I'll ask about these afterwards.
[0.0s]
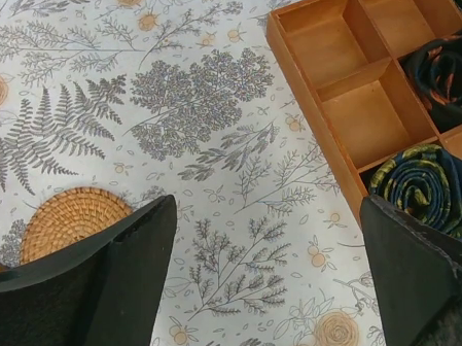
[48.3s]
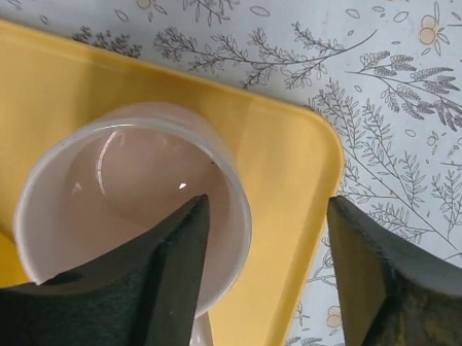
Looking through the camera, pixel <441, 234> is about 0.273 m away.
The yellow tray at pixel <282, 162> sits 0.247 m from the camera.
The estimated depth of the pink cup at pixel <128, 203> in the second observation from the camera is 0.244 m.
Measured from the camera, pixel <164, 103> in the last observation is 0.226 m away.
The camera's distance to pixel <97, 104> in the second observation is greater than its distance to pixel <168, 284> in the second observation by 0.129 m.
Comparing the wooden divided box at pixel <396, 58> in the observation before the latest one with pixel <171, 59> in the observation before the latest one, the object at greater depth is pixel <171, 59> in the observation before the latest one.
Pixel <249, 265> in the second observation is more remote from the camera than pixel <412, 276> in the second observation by 0.191 m.
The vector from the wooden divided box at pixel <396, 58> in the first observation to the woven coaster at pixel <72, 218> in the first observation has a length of 0.332 m.
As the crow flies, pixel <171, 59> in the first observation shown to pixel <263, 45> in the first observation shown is 0.097 m.
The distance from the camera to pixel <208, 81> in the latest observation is 0.227 m.
